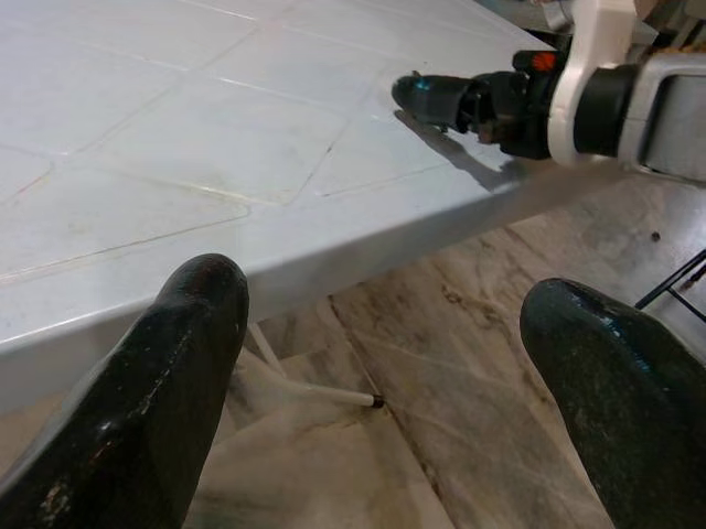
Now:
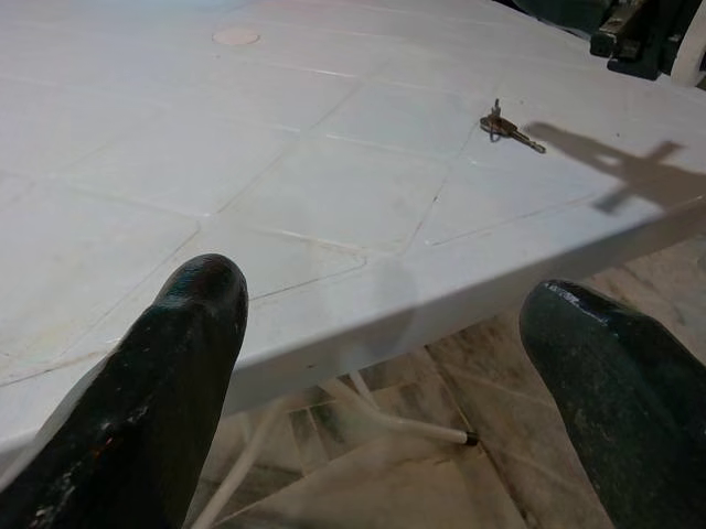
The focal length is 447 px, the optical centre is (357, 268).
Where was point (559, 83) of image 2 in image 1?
[463, 46]
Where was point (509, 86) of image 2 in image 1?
[414, 45]
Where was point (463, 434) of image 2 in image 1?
[370, 397]
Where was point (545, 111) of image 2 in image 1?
[447, 72]
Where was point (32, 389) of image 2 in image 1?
out of view
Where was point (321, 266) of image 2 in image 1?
[199, 214]
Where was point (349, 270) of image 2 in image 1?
[230, 219]
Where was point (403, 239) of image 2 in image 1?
[292, 189]
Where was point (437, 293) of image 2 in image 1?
[325, 245]
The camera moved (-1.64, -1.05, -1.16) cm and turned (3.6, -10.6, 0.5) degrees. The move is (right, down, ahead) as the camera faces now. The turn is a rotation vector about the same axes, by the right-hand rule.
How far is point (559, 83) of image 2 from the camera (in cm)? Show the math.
Same point in image 1: (463, 46)
Lens distortion: small
Corrected for the turn = (463, 46) rotated by (-3.6, 10.6, -0.5) degrees = (549, 66)
Disparity in y = 66 - 83 = -17 px
Pixels from centre = 66 - 268 = -202 px
Depth = (focal length * move down - pixels from centre * move ahead) / disparity = (447 * (-1.05) - (-202) * (-1.16)) / (-17) = (-469.35 - 234.32) / (-17) = -703.67 / (-17) = 41.4 cm
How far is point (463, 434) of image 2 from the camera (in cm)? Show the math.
Same point in image 1: (370, 397)
Lens distortion: small
Corrected for the turn = (370, 397) rotated by (-3.6, 10.6, -0.5) degrees = (457, 431)
Disparity in x = 457 - 463 = -6 px, too small to triangulate
Depth: about 87.9 cm
